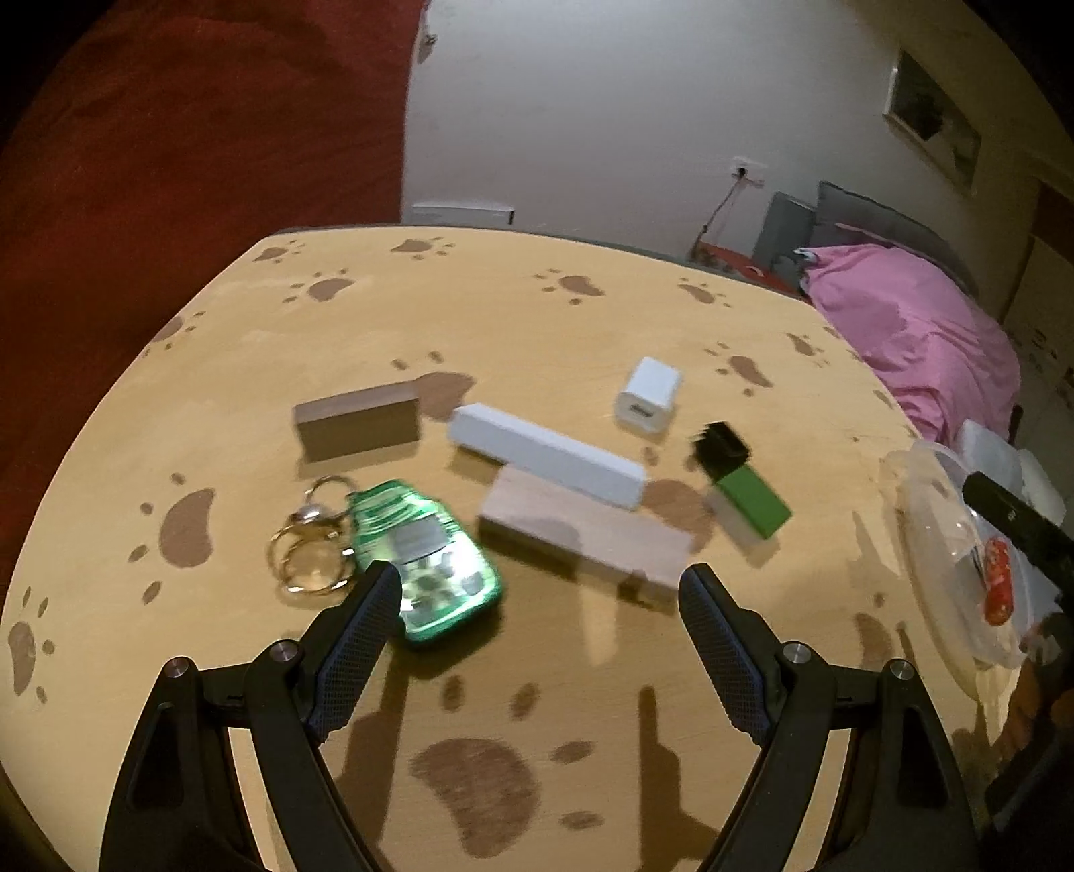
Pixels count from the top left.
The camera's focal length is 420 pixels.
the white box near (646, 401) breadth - 0.03 m
